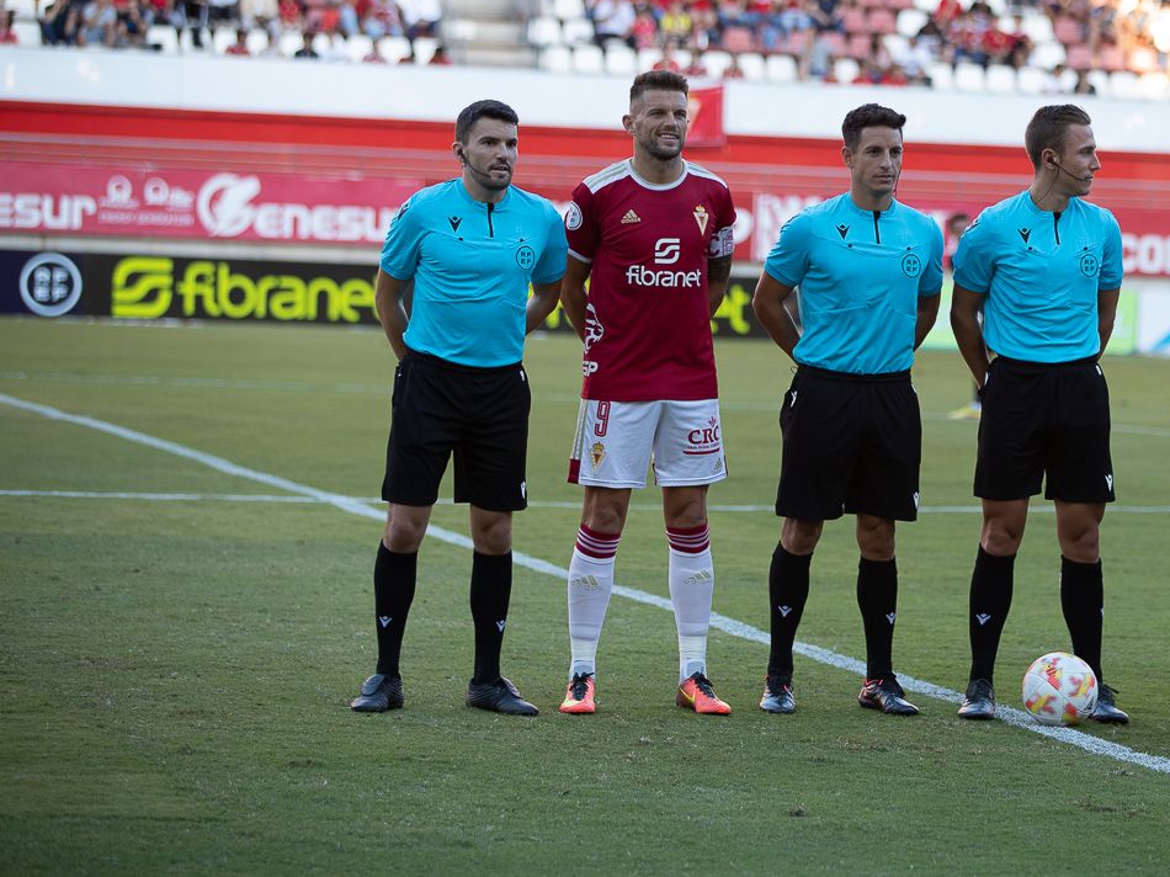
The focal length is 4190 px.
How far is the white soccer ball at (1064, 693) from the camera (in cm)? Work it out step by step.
Edges: (1021, 688), (1098, 688)
True span ≈ 26.7 cm
Apparent span = 1098 - 1021 = 77 px
Depth = focal length · true span / apparent span = 4190 · 26.7 / 77 = 1452.9 cm
